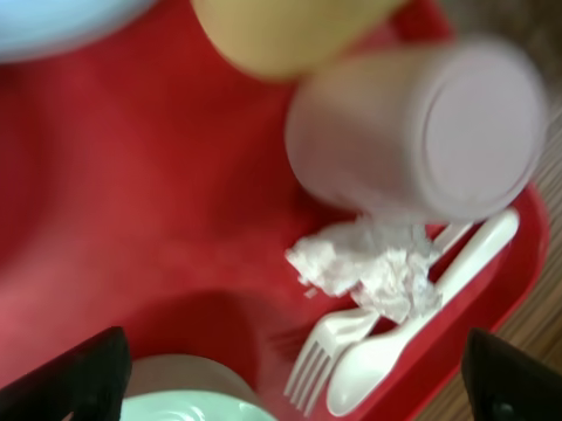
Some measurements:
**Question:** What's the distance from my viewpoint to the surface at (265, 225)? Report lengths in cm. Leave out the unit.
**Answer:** 18.8

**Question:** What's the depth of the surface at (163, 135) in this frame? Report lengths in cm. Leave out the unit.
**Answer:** 16.7

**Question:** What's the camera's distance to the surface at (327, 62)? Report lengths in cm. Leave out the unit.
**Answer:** 16.8

